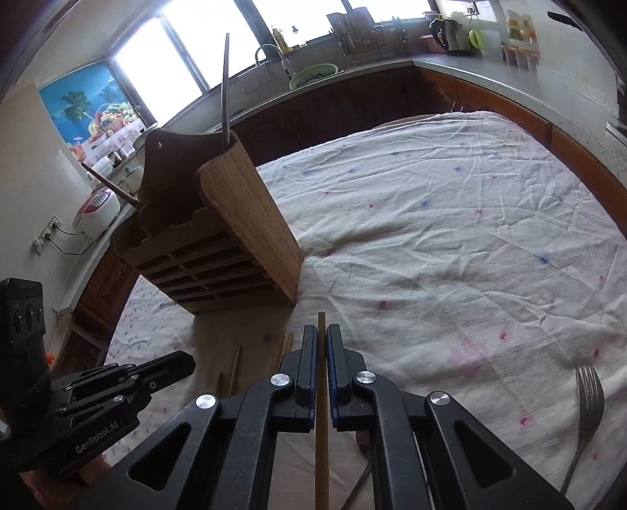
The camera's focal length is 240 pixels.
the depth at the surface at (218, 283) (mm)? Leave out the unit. 199
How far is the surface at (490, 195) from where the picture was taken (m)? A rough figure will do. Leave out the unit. 0.20
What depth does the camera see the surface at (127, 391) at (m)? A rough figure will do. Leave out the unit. 0.10
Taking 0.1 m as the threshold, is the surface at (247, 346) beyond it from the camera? Yes.
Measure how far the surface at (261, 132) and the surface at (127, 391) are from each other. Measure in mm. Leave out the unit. 1346
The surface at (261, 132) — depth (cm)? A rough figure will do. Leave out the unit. 114
